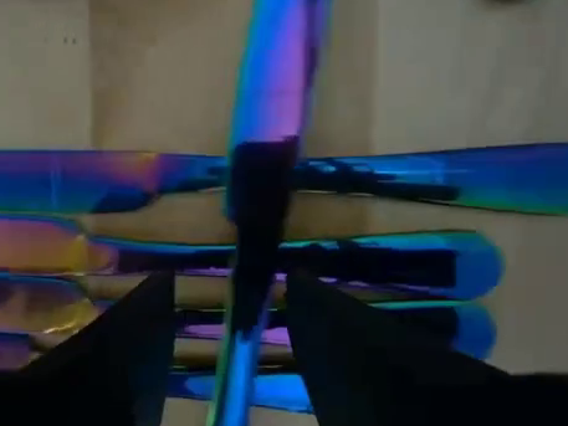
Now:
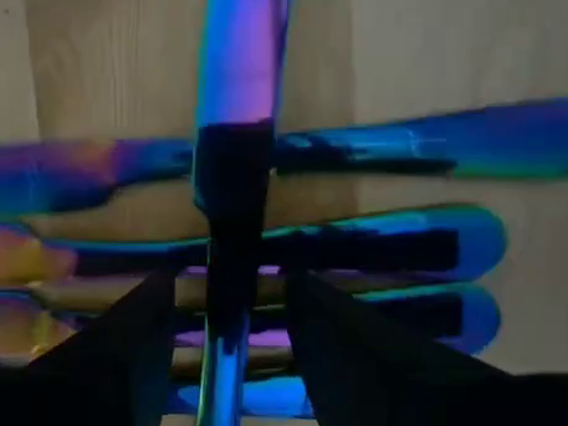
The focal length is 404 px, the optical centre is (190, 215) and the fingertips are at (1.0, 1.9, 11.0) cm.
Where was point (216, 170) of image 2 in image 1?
[245, 182]
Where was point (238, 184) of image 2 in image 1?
[263, 201]
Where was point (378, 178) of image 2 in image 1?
[391, 203]
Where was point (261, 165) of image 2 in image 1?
[285, 181]
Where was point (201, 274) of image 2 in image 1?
[225, 275]
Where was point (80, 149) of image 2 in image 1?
[124, 159]
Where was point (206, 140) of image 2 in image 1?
[239, 155]
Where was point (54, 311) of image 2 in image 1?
[91, 298]
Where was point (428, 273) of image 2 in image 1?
[430, 290]
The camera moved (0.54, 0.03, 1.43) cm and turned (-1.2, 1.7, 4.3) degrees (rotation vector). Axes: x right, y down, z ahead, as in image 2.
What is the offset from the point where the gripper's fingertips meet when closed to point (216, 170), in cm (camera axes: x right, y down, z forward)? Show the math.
In image 1: (245, 182)
Lens distortion: small
Without the rotation = (245, 182) rotated by (1.2, -1.7, -4.3) degrees = (230, 170)
Disparity in x = 230 - 216 = 14 px
Pixels from centre = 230 - 190 = 40 px
Depth = (focal length × move right - pixels from centre × move ahead) / disparity = (404 × 0.54 - 40 × 1.43) / 14 = (218.16 - 57.2) / 14 = 160.96 / 14 = 11.5 cm
Right of the camera = (x - centre x) × depth / focal length = (216 - 190) × 11.5 / 404 = 0.7 cm
Down from the camera = (y - centre y) × depth / focal length = (170 - 215) × 11.5 / 404 = -1.3 cm
Offset = (right, down, depth) - fingertips = (0.7, -1.3, 11.5) - (1.0, 1.9, 11.0) = (-0.3, -3.2, 0.5) cm
Between the fingers? no
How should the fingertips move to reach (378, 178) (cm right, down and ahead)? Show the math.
In image 1: (391, 203)
Lens distortion: small
Without the rotation = (391, 203) rotated by (1.2, -1.7, -4.3) degrees = (375, 180)
Disparity in x = 375 - 378 = -3 px, too small to triangulate
Depth by eye ≈ 10.9 cm
Right of the camera = (x - centre x) × depth / focal length = (378 - 190) × 10.9 / 404 = 5.1 cm
Down from the camera = (y - centre y) × depth / focal length = (178 - 215) × 10.9 / 404 = -1.0 cm
Offset = (right, down, depth) - fingertips = (5.1, -1.0, 10.9) - (1.0, 1.9, 11.0) = (4.1, -2.9, -0.1) cm
Between the fingers? no
